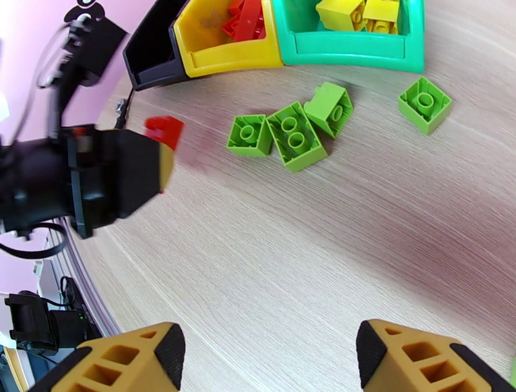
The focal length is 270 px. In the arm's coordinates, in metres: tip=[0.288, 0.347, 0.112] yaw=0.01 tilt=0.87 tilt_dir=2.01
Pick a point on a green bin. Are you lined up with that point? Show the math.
Green bin: at (351, 57)
Where the gripper would land if lowered vertically: (334, 308)
Gap right in the image ≈ 0.041 m
Gap up in the image ≈ 0.182 m
Image right, in the arm's axes = (cos(yaw), sin(yaw)) = (cos(0.01), sin(0.01)) = (1.000, 0.010)
Image up, in the arm's axes = (-sin(yaw), cos(yaw)) = (-0.010, 1.000)
Move = gap right × image right + gap up × image up = 0.041 × (1.000, 0.010) + 0.182 × (-0.010, 1.000) = (0.039, 0.182) m
New position = tip + move = (0.288, 0.347) + (0.039, 0.182) = (0.327, 0.529) m
Distance to move = √(0.039² + 0.182²) = 0.186 m
Lined up (within 0.02 m)? 0.186 ≥ 0.02, so no
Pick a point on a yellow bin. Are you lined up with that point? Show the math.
Yellow bin: at (219, 59)
Where the gripper would land if lowered vertically: (334, 308)
Gap right in the image ≈ -0.083 m
Gap up in the image ≈ 0.228 m
Image right, in the arm's axes = (cos(yaw), sin(yaw)) = (cos(0.01), sin(0.01)) = (1.000, 0.010)
Image up, in the arm's axes = (-sin(yaw), cos(yaw)) = (-0.010, 1.000)
Move = gap right × image right + gap up × image up = -0.083 × (1.000, 0.010) + 0.228 × (-0.010, 1.000) = (-0.085, 0.227) m
New position = tip + move = (0.288, 0.347) + (-0.085, 0.227) = (0.203, 0.574) m
Distance to move = √((-0.085)² + 0.227²) = 0.242 m
Lined up (within 0.02 m)? 0.242 ≥ 0.02, so no
